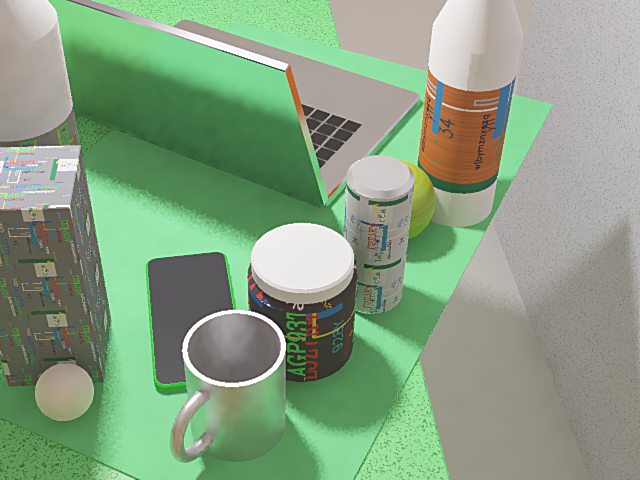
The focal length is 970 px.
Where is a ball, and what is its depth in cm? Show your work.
Position in the image: (64, 392)
Edges: (35, 392), (93, 392)
Size in the image = 93 - 35 = 58 px
True size: about 4.1 cm
Distance = focal length * true size / size in the image = 970 * 4.1 / 58 = 68.6 cm
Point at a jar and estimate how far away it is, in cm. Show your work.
Position in the image: (306, 296)
Edges: (302, 223), (302, 381)
Size in the image = 381 - 223 = 158 px
True size: about 12.3 cm
Distance = focal length * true size / size in the image = 970 * 12.3 / 158 = 75.5 cm
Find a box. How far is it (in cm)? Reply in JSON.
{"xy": [49, 266], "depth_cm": 67.4}
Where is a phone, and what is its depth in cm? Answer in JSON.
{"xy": [181, 306], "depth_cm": 81.2}
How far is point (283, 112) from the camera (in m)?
0.804
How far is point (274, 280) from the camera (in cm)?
70.3
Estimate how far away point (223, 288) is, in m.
0.829
